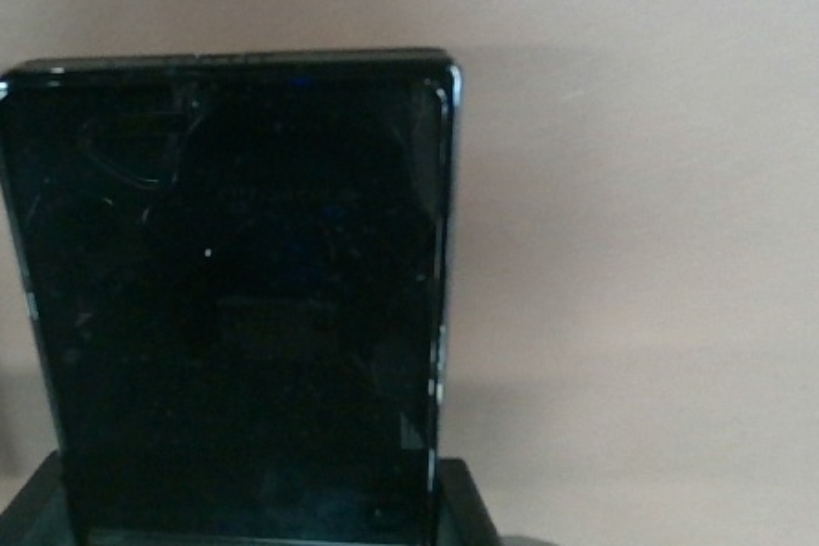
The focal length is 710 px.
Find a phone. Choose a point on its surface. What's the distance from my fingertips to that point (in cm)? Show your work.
Where the fingertips would meet: at (263, 482), depth ≈ 16.4 cm
Phone: at (229, 220), depth ≈ 11.0 cm
Forward = object depth − fingertip depth = 11.0 − 16.4 = -5.4 cm
Right of the fingertips ≈ -0.2 cm
Down from the fingertips ≈ -6.0 cm
Distance = √(forward² + right² + down²) = √((-5.4)² + (-0.2)² + (-6.0)²) = 8.1 cm
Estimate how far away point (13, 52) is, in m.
0.136
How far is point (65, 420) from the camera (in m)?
0.127
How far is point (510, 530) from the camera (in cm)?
17.5
